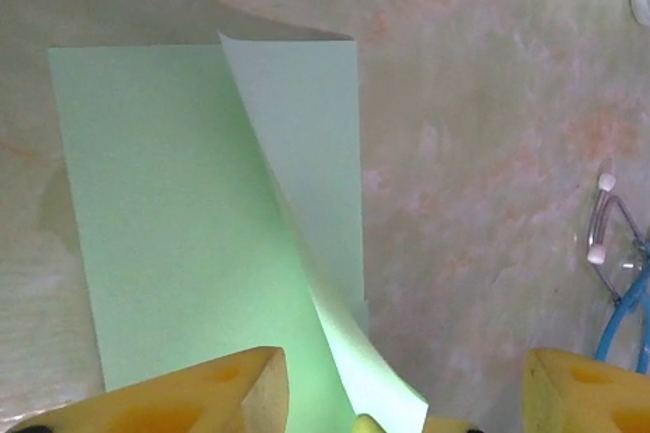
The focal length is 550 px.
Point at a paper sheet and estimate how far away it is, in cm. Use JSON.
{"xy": [199, 268], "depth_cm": 16.0}
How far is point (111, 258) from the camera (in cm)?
14.0
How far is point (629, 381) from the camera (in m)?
0.077
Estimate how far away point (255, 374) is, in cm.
7.9
